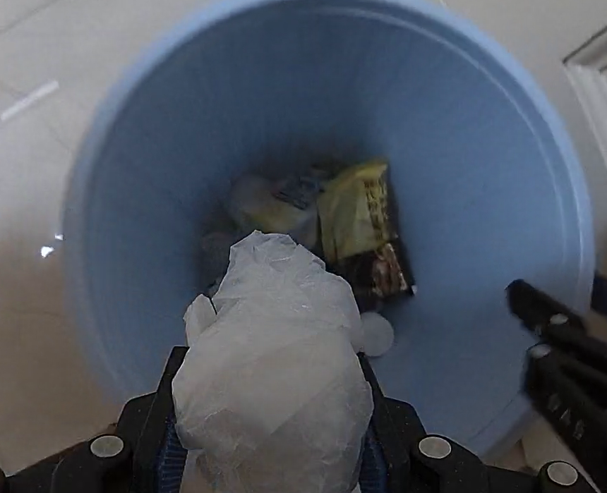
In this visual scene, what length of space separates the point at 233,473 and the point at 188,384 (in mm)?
21

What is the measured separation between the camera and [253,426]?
82 millimetres

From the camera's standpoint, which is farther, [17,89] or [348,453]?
[17,89]

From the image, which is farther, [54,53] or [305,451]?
[54,53]

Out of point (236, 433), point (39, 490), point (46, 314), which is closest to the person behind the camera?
point (39, 490)

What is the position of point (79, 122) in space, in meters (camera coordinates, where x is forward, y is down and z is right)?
(0.453, -0.143, -0.255)

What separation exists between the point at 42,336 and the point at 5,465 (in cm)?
19.1

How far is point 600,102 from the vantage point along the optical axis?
0.208 metres

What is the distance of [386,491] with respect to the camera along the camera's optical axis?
0.070 metres

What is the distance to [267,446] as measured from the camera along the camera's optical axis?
82mm

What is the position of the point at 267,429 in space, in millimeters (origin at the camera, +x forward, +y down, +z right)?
(82, 36, -7)

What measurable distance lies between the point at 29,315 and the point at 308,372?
466 mm

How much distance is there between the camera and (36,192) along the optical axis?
0.444 meters

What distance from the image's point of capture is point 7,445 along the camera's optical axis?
42.0 centimetres

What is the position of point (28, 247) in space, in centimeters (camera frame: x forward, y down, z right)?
(43.8, 0.2, -30.9)

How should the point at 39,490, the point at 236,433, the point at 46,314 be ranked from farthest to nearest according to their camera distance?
the point at 46,314 > the point at 236,433 > the point at 39,490

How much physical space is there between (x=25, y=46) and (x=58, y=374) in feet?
1.346

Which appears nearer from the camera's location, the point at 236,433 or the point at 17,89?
the point at 236,433

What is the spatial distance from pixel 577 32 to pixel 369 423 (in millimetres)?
233

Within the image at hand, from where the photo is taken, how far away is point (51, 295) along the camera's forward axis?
0.437 m

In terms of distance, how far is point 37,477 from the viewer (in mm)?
64

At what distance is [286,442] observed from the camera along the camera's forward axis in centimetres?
8.2
